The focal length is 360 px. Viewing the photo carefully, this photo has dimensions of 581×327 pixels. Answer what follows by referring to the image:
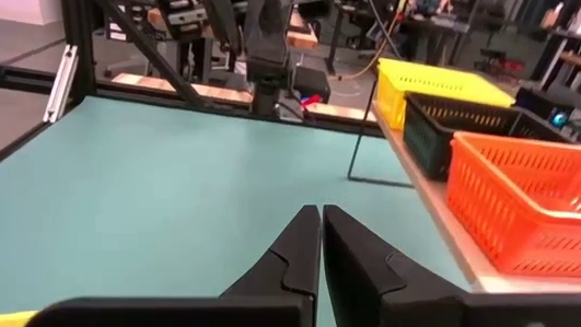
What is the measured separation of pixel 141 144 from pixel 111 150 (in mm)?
36

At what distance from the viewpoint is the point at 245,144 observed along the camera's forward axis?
19.25 inches

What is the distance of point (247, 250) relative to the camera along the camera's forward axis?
0.347m

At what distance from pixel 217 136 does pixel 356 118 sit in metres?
0.232

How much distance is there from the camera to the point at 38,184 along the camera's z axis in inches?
14.56

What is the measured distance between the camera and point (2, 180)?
0.365 metres

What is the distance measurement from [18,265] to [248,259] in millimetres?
192

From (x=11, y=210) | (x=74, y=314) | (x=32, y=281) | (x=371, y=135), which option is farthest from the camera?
(x=371, y=135)

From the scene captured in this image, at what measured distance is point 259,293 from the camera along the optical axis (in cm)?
5.9

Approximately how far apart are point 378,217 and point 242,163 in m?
0.181

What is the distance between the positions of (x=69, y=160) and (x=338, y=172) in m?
0.325

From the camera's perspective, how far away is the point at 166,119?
1.655 feet

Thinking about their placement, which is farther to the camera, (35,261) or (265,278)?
(35,261)

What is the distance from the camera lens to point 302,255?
7.2cm

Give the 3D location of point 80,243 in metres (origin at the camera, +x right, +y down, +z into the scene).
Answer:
(-0.190, 0.072, 0.322)

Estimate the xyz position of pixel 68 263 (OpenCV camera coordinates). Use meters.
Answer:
(-0.190, 0.085, 0.304)

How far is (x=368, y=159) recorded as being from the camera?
1.686 ft

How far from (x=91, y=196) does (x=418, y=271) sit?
382 millimetres

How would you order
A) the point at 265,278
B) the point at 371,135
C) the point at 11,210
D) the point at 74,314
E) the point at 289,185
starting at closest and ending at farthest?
the point at 74,314 < the point at 265,278 < the point at 11,210 < the point at 289,185 < the point at 371,135

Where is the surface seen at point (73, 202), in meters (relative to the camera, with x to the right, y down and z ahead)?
(-0.217, 0.040, 0.358)

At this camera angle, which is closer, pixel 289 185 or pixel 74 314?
pixel 74 314

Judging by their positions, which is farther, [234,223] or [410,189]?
[410,189]

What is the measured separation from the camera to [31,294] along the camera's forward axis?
0.278 meters
